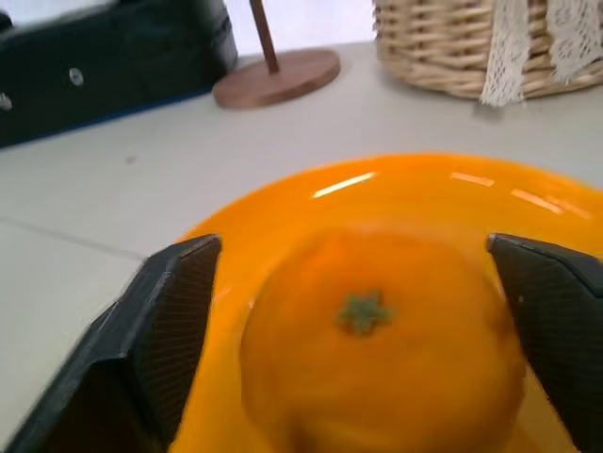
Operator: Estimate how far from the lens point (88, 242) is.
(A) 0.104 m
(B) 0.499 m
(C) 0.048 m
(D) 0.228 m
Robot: (D)
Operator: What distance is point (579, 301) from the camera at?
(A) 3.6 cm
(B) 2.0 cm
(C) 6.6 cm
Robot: (C)
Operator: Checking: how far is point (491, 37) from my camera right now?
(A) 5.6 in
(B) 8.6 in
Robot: (B)
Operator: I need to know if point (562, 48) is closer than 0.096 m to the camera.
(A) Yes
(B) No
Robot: (B)
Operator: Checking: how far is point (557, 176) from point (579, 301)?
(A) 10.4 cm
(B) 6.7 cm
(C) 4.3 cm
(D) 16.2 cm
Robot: (A)
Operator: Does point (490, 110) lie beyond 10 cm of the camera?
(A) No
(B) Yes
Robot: (B)
